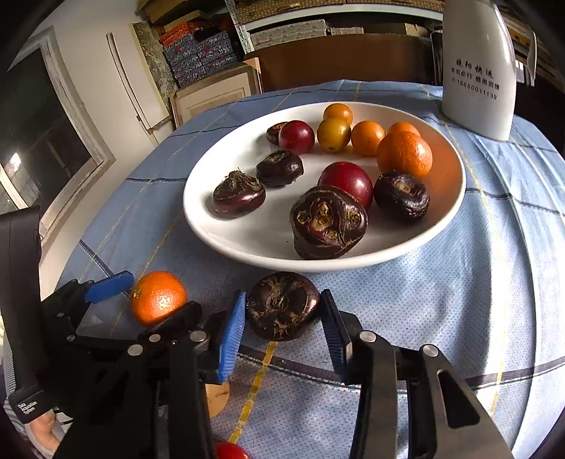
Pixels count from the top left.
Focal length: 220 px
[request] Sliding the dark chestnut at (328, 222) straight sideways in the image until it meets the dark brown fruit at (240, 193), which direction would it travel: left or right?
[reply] Left.
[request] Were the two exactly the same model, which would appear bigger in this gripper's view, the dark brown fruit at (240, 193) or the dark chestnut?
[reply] The dark chestnut.
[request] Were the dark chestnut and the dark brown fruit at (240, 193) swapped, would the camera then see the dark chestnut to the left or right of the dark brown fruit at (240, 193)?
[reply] Left.
